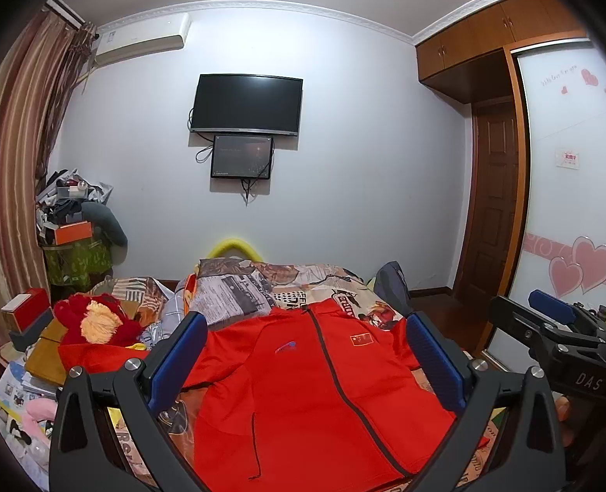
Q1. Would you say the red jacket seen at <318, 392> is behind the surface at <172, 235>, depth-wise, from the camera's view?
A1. No.

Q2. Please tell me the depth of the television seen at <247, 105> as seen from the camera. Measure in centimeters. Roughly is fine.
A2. 132 centimeters.

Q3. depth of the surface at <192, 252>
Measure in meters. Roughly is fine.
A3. 1.56 meters.

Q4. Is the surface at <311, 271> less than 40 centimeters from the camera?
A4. No.

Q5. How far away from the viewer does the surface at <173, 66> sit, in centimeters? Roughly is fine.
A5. 117 centimeters.

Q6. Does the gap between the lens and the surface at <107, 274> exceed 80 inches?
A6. No.

